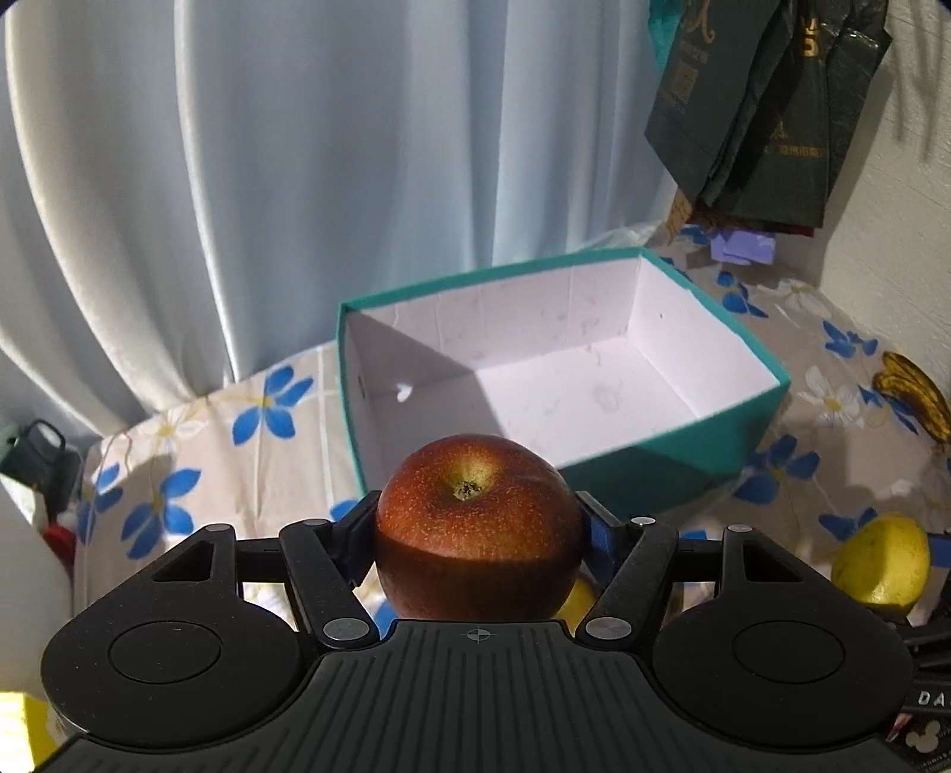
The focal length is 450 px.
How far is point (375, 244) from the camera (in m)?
0.465
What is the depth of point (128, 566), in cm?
28.0
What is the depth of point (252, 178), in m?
0.327
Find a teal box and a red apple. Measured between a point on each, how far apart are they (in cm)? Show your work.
Teal box: pixel (599, 361), depth ≈ 43.3 cm
Red apple: pixel (480, 527), depth ≈ 10.0 cm
Gap across the image ≈ 13.8 cm
Depth gap = 43.3 - 10.0 = 33.3 cm
Straight-line distance = √(gap across the image² + depth gap²) = √(13.8² + 33.3²) = 36.0 cm
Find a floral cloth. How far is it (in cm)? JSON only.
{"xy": [255, 457], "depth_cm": 36.9}
